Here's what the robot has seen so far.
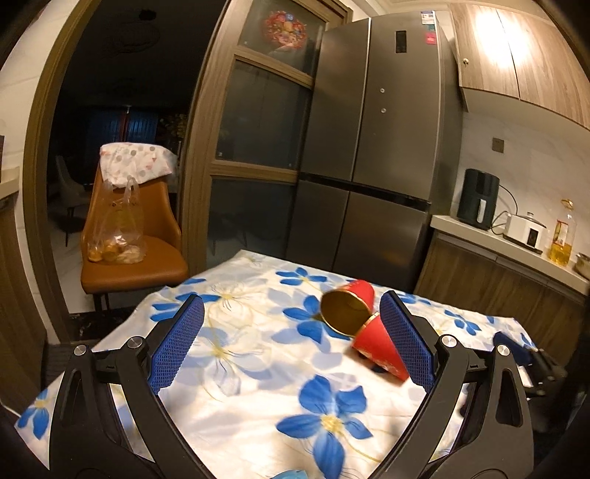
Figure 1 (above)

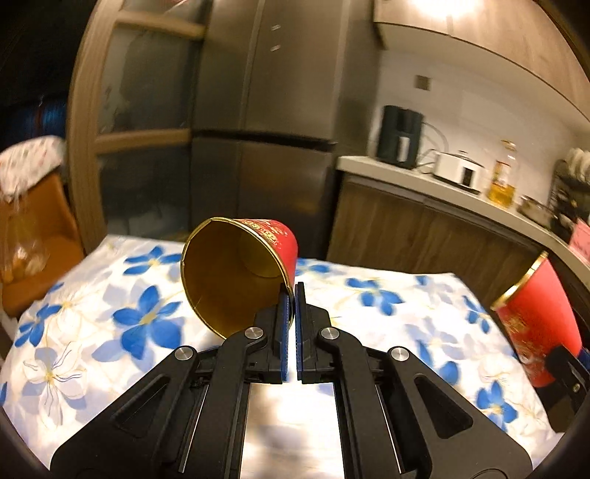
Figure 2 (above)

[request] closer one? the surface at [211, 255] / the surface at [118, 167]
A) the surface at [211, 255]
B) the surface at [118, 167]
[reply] A)
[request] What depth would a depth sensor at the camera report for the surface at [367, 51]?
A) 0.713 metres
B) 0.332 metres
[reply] A)
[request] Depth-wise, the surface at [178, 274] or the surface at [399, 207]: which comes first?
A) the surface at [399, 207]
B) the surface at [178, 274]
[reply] B)
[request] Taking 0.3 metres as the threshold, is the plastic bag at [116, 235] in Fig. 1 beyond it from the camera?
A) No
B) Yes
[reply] B)
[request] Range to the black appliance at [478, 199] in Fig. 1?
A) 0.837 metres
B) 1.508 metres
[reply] A)
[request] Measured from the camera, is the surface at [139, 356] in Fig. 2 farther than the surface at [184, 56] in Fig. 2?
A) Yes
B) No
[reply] B)
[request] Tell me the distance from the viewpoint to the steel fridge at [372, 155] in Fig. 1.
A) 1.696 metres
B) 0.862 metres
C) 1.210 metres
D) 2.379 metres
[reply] B)
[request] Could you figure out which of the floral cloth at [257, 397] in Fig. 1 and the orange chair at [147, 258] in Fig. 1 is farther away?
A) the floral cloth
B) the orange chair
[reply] B)
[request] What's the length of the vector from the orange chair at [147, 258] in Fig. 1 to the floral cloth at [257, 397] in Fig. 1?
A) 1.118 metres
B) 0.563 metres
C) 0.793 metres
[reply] C)
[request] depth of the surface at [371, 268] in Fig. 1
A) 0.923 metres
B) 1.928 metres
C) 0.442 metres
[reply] A)
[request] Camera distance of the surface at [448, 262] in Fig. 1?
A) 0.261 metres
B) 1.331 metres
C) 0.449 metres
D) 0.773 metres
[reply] D)
